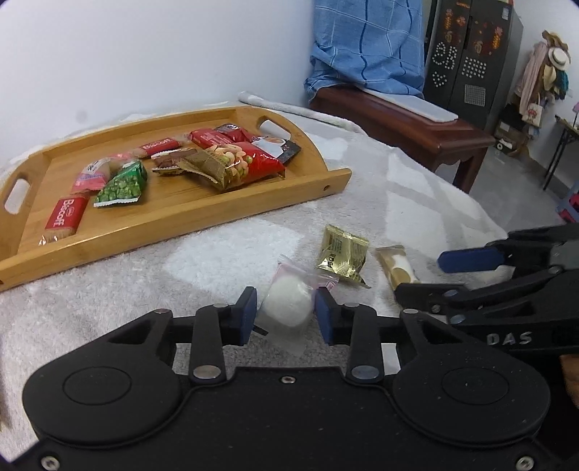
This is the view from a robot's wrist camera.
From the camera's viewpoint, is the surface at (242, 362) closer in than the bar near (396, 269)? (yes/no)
yes
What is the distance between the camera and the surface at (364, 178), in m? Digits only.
0.32
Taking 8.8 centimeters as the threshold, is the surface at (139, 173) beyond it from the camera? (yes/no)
yes
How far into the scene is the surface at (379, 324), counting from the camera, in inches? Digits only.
4
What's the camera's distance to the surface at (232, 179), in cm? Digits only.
23
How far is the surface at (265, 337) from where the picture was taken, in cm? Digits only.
15
